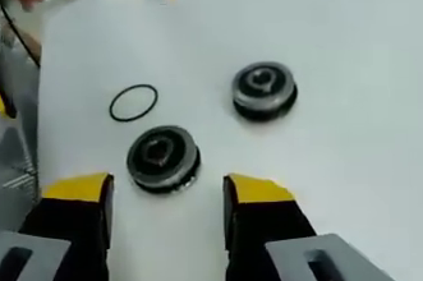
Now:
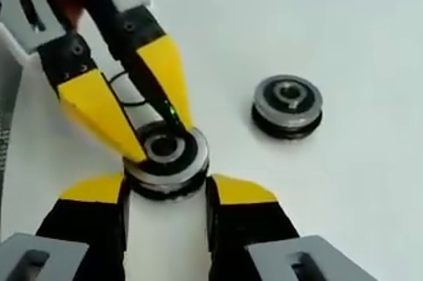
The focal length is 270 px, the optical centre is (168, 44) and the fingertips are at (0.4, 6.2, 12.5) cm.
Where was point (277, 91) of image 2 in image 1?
[250, 80]
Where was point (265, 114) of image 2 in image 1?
[241, 103]
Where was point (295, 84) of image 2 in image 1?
[266, 70]
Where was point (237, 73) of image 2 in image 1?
[218, 64]
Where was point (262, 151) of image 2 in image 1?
[246, 134]
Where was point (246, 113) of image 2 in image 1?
[227, 102]
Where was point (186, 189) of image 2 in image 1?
[182, 182]
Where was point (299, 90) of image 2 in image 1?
[270, 74]
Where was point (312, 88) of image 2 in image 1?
[282, 69]
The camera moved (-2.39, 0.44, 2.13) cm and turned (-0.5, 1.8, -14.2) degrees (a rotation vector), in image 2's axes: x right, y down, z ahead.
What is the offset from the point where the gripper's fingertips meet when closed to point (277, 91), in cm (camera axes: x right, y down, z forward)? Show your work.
Match in image 1: (250, 80)
Lens distortion: too large to triangulate
Depth ≈ 14.4 cm
Right of the camera ≈ 6.3 cm
Down from the camera ≈ 2.7 cm
Offset = (right, down, depth) - fingertips = (6.3, 2.7, 14.4) - (0.4, 6.2, 12.5) = (5.9, -3.5, 1.9) cm
Would the fingertips close on that exact spot? no
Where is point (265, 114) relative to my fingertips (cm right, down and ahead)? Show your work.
Match in image 1: (241, 103)
Lens distortion: too large to triangulate
Depth ≈ 13.8 cm
Right of the camera ≈ 5.3 cm
Down from the camera ≈ 3.8 cm
Offset = (right, down, depth) - fingertips = (5.3, 3.8, 13.8) - (0.4, 6.2, 12.5) = (4.9, -2.4, 1.3) cm
Would the fingertips close on that exact spot? no
